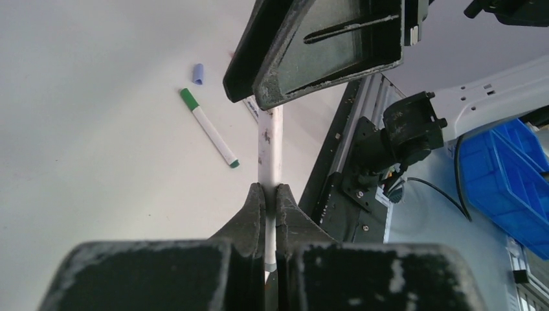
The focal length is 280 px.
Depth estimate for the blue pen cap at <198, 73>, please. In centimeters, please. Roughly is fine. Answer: 39 cm
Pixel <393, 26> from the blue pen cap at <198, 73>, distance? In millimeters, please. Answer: 308 mm
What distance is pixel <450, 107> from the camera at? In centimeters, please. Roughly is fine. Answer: 38 cm
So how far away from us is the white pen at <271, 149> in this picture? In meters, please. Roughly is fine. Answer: 0.13 m
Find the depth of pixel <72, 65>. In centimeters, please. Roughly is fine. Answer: 31 cm
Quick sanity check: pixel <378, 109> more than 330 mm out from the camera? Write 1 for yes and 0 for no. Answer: 1
